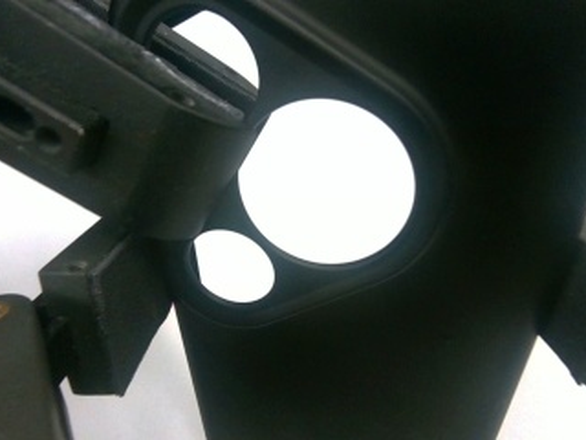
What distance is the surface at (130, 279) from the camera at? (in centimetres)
7.7 centimetres.

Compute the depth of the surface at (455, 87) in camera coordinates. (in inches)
2.5 inches.

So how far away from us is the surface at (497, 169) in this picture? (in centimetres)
6.8 centimetres.

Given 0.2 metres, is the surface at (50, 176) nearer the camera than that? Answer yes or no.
Yes.

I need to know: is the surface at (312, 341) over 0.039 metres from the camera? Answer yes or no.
Yes.

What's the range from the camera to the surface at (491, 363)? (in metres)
0.086 metres.

